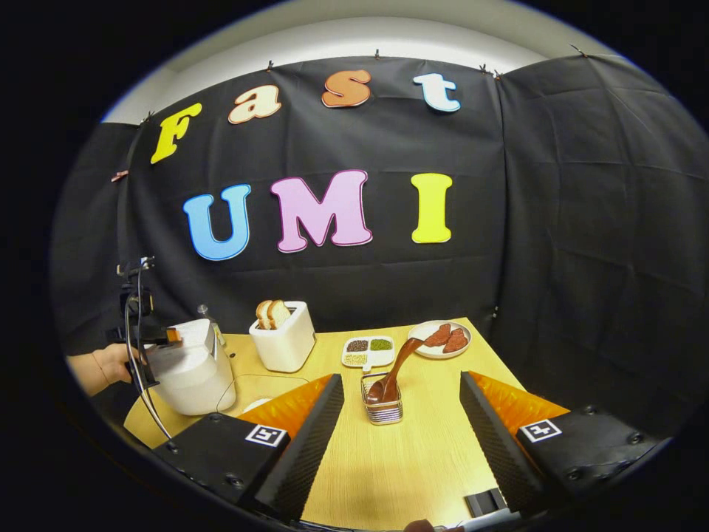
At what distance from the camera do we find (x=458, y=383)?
1.521 feet

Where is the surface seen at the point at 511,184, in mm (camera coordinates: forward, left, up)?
(807, -656, 413)

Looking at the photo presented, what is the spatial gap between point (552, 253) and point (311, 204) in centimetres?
91.6

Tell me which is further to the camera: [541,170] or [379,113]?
[379,113]

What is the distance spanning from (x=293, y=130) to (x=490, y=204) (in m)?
0.883

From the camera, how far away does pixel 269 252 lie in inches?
35.21

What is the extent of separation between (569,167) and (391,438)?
3.474 feet

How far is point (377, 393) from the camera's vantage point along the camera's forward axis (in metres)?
0.407

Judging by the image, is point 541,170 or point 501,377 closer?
point 501,377

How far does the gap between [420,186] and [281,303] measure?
675mm

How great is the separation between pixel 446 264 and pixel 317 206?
561 millimetres

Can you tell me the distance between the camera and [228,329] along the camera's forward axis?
3.175 ft

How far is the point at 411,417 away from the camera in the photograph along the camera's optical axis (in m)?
0.397

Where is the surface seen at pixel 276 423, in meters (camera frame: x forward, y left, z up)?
(0.085, 0.042, -0.083)

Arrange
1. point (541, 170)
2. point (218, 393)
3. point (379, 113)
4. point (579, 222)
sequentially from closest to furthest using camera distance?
1. point (218, 393)
2. point (579, 222)
3. point (541, 170)
4. point (379, 113)

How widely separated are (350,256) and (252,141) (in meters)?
0.692

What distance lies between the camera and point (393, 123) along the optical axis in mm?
789

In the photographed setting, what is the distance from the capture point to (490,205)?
850 mm

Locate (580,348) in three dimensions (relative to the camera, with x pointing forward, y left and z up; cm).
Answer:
(48.7, -75.4, -32.7)

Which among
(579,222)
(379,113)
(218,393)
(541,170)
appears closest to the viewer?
(218,393)

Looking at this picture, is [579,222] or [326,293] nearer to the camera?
[579,222]

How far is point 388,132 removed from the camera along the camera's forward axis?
796 mm

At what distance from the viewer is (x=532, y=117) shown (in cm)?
59.7
